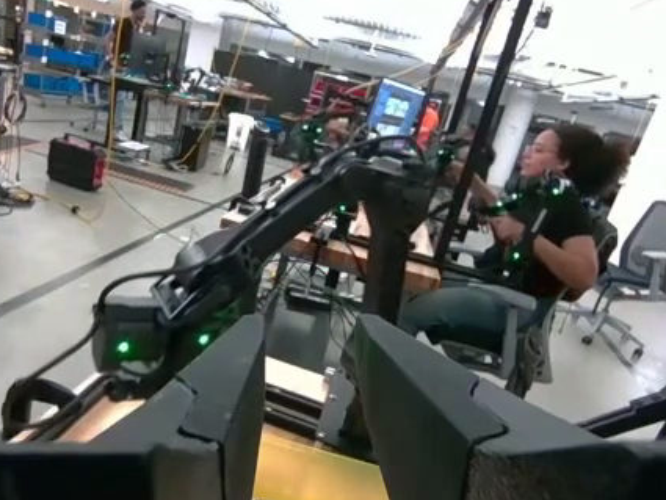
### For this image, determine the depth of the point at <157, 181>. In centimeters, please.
526.3 cm

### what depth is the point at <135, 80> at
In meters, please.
5.009 m

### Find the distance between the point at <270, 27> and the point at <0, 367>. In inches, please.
171.8 in

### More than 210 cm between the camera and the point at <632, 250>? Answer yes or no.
yes

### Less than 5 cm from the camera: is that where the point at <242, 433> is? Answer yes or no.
no

